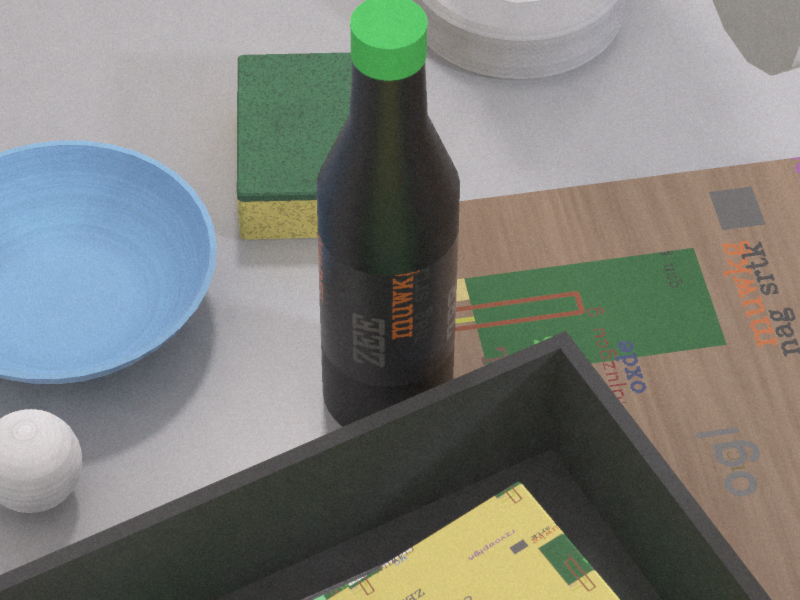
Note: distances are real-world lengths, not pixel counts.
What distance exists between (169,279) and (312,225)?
75 millimetres

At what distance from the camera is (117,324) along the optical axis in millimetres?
1151

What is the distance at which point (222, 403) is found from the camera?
3.696 ft

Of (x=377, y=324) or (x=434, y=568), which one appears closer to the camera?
(x=434, y=568)

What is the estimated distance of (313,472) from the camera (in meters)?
1.022

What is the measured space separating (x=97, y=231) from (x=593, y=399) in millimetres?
281

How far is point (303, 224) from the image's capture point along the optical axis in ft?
3.877

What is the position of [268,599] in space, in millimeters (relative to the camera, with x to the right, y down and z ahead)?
(-56, 128, 1053)

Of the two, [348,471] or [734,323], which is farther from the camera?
[734,323]

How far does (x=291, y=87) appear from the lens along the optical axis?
3.971ft

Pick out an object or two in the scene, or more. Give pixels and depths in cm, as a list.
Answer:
- bottle (386,226): 100.3 cm
- sponge (286,138): 118.8 cm

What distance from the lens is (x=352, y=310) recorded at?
1047 mm

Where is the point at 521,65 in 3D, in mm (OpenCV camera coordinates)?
(62, -119, 1250)

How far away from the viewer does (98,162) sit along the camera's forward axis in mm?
1183

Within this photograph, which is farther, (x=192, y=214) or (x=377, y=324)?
(x=192, y=214)

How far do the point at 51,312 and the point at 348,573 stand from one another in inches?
8.02

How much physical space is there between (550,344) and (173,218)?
21.7 cm

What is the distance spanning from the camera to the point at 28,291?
1164 mm
